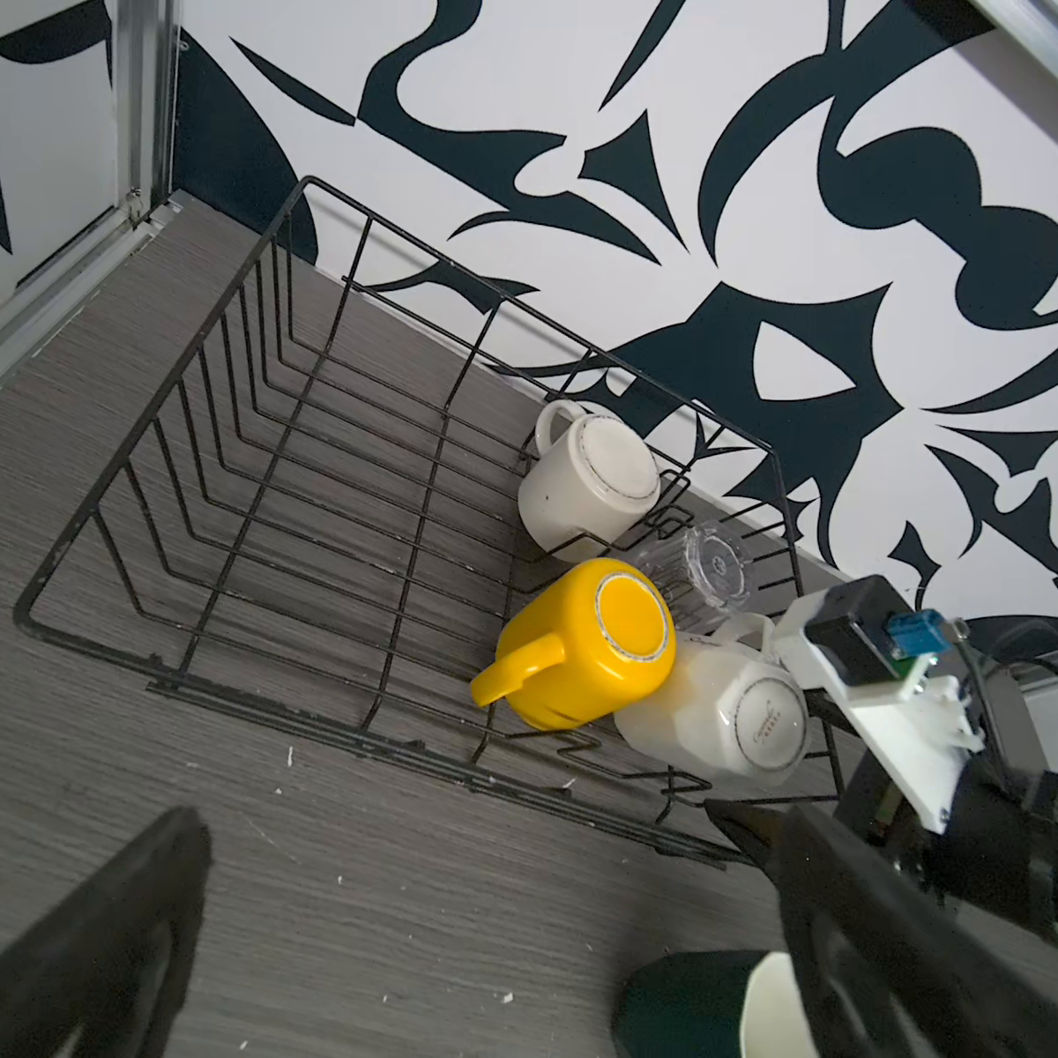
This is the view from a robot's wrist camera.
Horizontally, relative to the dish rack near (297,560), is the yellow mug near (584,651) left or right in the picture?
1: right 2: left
1
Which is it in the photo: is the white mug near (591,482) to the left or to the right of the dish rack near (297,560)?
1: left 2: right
2
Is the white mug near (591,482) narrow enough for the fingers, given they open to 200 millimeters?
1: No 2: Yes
2
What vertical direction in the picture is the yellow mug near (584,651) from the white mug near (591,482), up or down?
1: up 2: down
2
